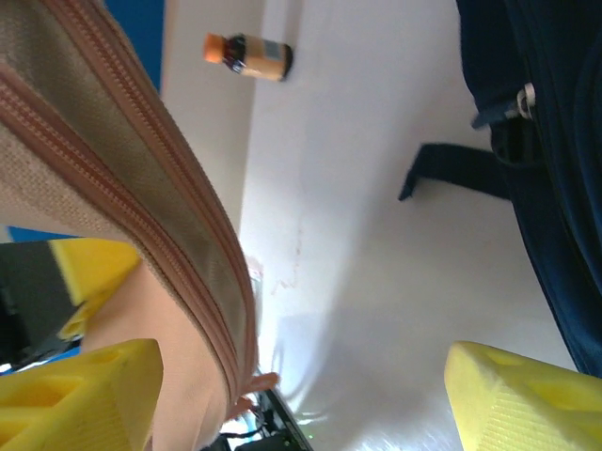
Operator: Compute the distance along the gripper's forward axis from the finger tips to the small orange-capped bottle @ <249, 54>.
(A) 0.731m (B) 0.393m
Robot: B
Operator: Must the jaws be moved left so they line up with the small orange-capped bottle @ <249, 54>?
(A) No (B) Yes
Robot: B
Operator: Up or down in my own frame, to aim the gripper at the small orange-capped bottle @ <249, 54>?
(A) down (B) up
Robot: B
